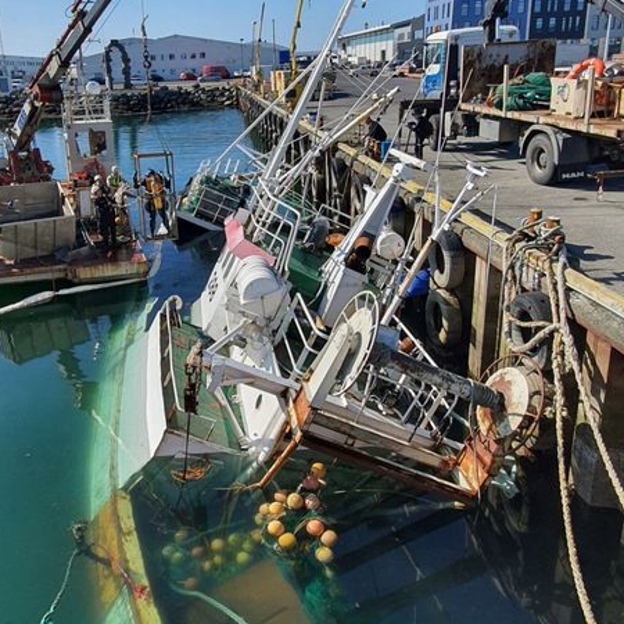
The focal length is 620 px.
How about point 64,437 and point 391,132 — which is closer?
point 64,437

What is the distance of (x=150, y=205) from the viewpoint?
720 inches

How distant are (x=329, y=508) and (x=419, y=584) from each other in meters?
1.44

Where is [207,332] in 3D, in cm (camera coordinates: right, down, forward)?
(-175, 32, 1014)

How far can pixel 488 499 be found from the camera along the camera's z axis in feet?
29.4

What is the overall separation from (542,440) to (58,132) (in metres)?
56.7

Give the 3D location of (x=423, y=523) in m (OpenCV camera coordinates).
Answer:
(1.41, 2.73, 8.49)

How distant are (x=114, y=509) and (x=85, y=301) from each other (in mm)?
8211

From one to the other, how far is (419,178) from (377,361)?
9119 mm

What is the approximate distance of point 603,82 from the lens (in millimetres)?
11923

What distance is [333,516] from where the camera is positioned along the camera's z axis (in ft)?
27.5

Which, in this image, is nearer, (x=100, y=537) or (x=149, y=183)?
(x=100, y=537)

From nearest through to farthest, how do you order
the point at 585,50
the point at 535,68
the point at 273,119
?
1. the point at 535,68
2. the point at 273,119
3. the point at 585,50

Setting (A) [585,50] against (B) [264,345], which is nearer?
(B) [264,345]

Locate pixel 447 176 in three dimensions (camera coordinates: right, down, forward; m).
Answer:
(3.13, -3.20, 14.71)

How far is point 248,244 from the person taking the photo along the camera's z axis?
9273 mm

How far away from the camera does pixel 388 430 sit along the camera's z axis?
7.56 meters

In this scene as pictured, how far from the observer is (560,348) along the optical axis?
25.8 feet

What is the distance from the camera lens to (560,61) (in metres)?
51.7

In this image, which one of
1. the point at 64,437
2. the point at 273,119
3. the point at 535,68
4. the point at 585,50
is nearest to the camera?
the point at 64,437

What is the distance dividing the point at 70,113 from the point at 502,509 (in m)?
17.1

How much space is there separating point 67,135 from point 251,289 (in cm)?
1365

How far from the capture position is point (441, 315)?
1172 cm
